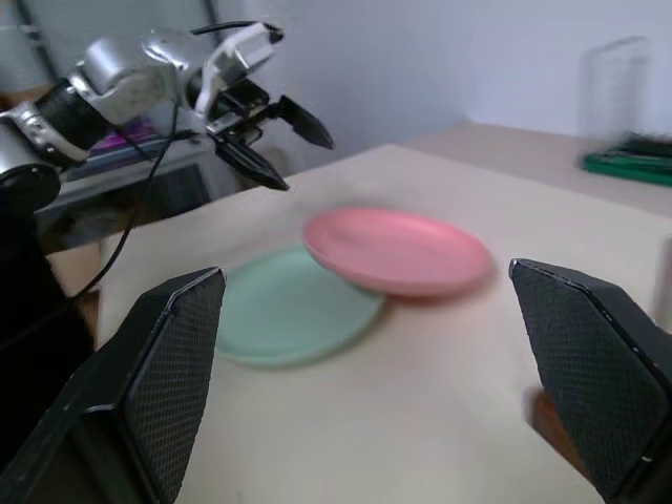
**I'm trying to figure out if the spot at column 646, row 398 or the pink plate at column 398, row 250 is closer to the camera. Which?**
Should be the spot at column 646, row 398.

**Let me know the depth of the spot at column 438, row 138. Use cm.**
Its depth is about 86 cm.

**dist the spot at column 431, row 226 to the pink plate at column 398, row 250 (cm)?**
roughly 5 cm

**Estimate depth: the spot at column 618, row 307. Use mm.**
It's roughly 70 mm from the lens.

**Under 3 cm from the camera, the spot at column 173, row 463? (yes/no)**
no

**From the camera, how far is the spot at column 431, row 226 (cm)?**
Maybe 50 cm.

